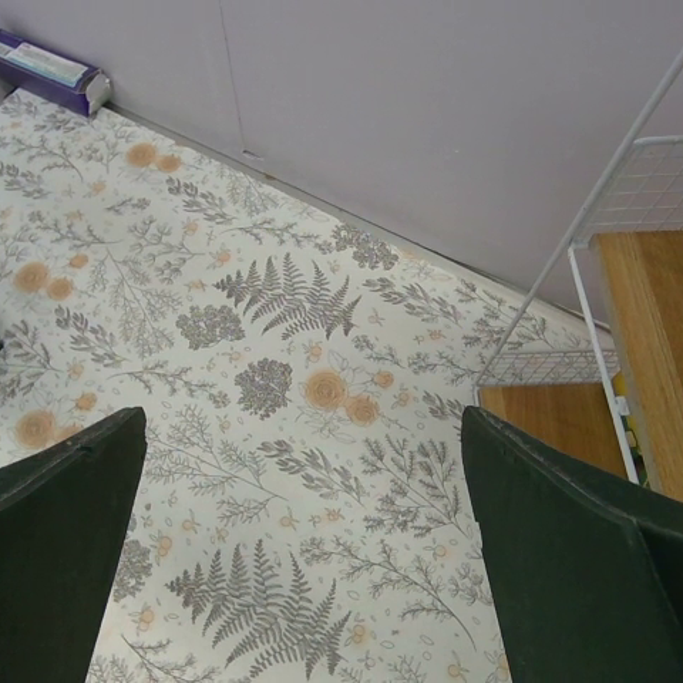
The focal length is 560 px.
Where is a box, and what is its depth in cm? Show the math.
Location: (67, 81)
Edge pixels: (35, 93), (53, 51)
Apparent size = sqrt((53 - 35)^2 + (93 - 51)^2) = 46 px
True size: about 5.8 cm
Distance = focal length * true size / apparent size = 560 * 5.8 / 46 = 70.6 cm
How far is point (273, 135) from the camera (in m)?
0.579
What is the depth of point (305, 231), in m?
0.613
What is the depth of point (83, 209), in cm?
65.2
